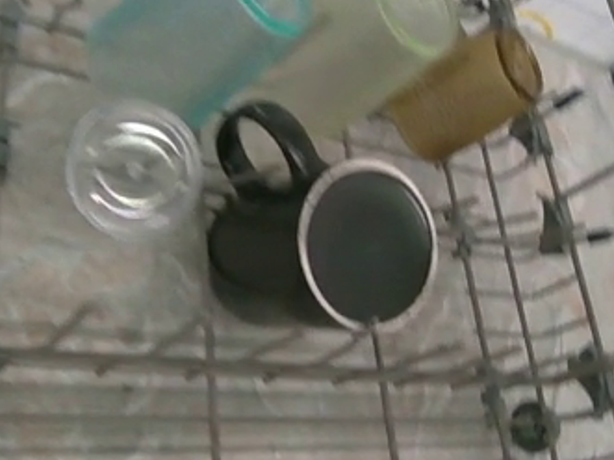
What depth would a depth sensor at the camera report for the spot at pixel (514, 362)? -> 53.6 cm
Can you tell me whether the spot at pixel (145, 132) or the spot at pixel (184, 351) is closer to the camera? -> the spot at pixel (145, 132)
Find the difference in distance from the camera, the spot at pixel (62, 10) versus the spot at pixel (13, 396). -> 10.9 cm
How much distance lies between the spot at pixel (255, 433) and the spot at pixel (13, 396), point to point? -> 12.9 cm
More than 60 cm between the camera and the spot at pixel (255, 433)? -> no
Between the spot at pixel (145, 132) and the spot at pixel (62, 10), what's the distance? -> 19.9 cm
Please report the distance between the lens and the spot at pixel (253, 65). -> 34.8 cm
